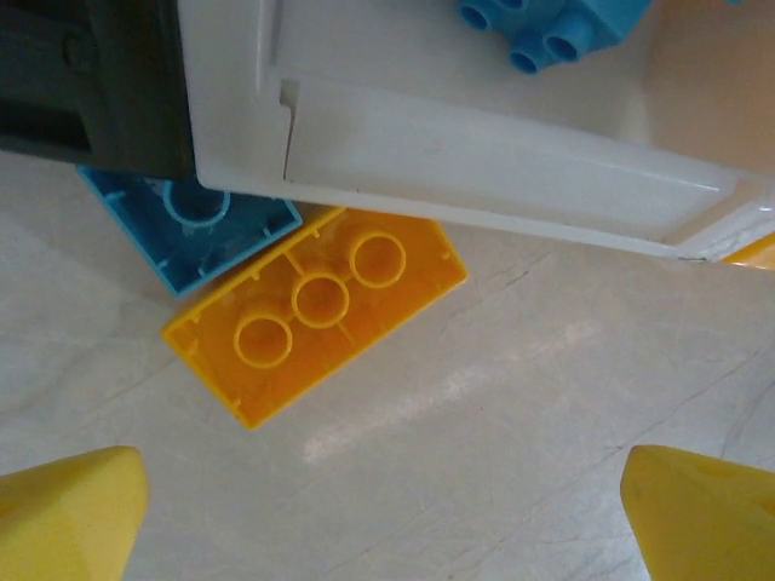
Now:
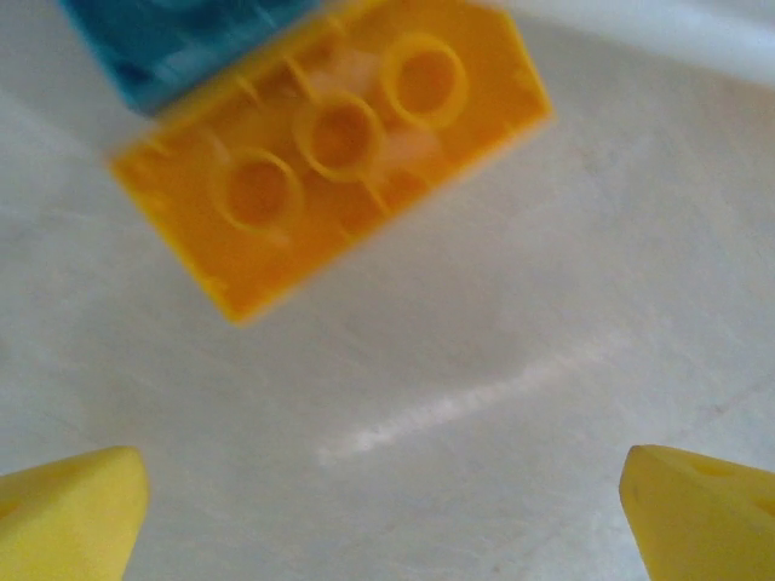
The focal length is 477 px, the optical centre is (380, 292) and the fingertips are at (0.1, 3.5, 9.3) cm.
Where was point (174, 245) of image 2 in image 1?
[205, 379]
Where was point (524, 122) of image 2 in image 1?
[450, 284]
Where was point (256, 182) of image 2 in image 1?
[261, 333]
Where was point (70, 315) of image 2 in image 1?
[120, 410]
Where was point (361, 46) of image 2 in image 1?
[331, 240]
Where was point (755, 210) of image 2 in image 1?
[637, 300]
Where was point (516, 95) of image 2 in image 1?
[442, 264]
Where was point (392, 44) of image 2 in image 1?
[353, 236]
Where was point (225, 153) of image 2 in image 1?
[240, 315]
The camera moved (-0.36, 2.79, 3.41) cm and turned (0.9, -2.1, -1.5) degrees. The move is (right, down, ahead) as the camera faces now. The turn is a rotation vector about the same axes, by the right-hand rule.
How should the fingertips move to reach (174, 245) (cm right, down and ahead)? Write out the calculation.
Match in image 1: (205, 379)
Lens distortion: small
With the camera's turn undone = (205, 379) rotated by (-0.9, 2.1, 1.5) degrees = (222, 381)
Disparity in y = 381 - 245 = 136 px
Pixels from centre = 381 - 292 = 89 px
Depth = (focal length · move down - pixels from centre · move ahead) / disparity = (477 · 2.79 - 89 · 3.41) / 136 = (1330.83 - 303.49) / 136 = 1027.34 / 136 = 7.6 cm
Right of the camera = (x - centre x) · depth / focal length = (174 - 380) · 7.6 / 477 = -3.3 cm
Down from the camera = (y - centre y) · depth / focal length = (245 - 292) · 7.6 / 477 = -0.7 cm
Offset = (right, down, depth) - fingertips = (-3.3, -0.7, 7.6) - (0.1, 3.5, 9.3) = (-3.4, -4.2, -1.7) cm
Is that point where the fingertips would close? no
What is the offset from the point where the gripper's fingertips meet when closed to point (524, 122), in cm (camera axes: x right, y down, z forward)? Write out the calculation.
Match in image 1: (450, 284)
Lens distortion: small
With the camera's turn undone = (450, 284) rotated by (-0.9, 2.1, 1.5) degrees = (468, 294)
Disparity in y = 294 - 122 = 172 px
Pixels from centre = 294 - 292 = 2 px
Depth = (focal length · move down - pixels from centre · move ahead) / disparity = (477 · 2.79 - 2 · 3.41) / 172 = (1330.83 - 6.82) / 172 = 1324.01 / 172 = 7.7 cm
Right of the camera = (x - centre x) · depth / focal length = (524 - 380) · 7.7 / 477 = 2.3 cm
Down from the camera = (y - centre y) · depth / focal length = (122 - 292) · 7.7 / 477 = -2.7 cm
Offset = (right, down, depth) - fingertips = (2.3, -2.7, 7.7) - (0.1, 3.5, 9.3) = (2.2, -6.2, -1.6) cm
Is that point where the fingertips would close? no
